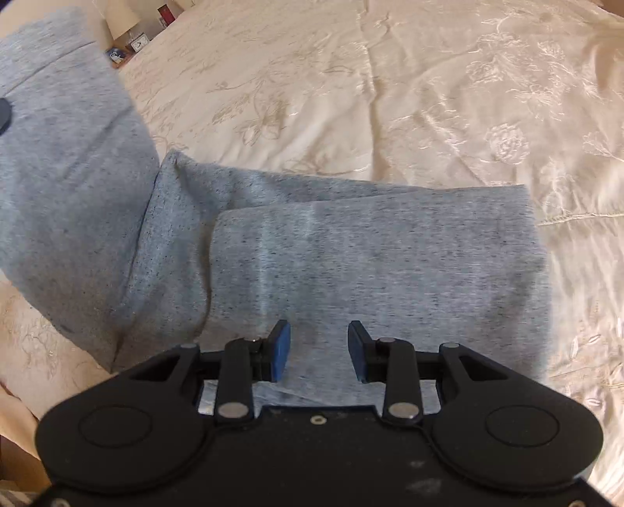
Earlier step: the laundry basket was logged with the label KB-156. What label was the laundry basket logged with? The laundry basket was logged with the label KB-156.
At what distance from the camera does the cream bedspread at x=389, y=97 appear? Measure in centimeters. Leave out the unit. 29.1
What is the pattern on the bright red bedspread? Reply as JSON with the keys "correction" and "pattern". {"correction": "The bedspread is cream, not bright red.", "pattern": "floral"}
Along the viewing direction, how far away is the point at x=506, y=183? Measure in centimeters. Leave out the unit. 21.6
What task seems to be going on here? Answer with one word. Folding
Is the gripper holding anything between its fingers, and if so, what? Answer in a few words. Nothing between its fingers.
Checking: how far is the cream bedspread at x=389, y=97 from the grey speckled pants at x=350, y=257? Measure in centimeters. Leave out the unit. 20.7
